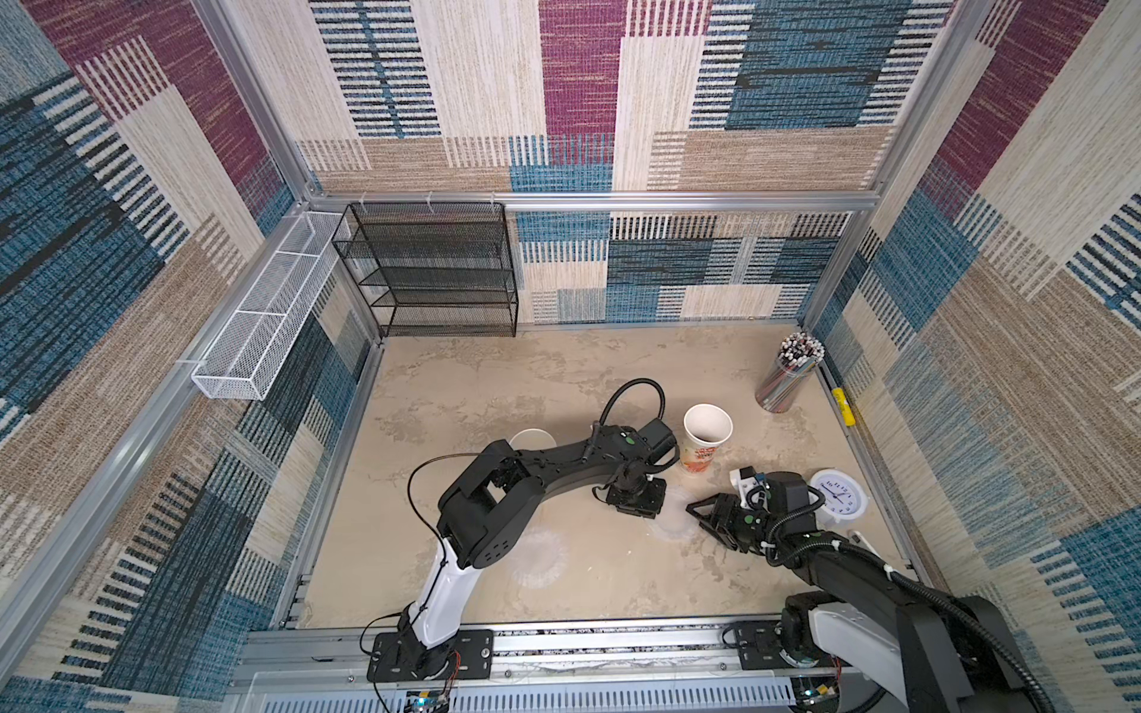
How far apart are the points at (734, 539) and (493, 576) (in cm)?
44.1
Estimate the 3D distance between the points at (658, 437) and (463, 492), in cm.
34.7
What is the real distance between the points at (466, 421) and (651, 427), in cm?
47.7
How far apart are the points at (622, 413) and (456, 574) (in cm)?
58.8
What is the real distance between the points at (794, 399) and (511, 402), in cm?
65.8
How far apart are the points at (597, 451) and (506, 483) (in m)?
0.141
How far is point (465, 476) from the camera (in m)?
0.551
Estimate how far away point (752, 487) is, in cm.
83.7
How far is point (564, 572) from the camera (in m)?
0.833
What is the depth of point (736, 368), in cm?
113.7
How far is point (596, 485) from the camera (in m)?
0.651
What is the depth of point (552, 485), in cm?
54.5
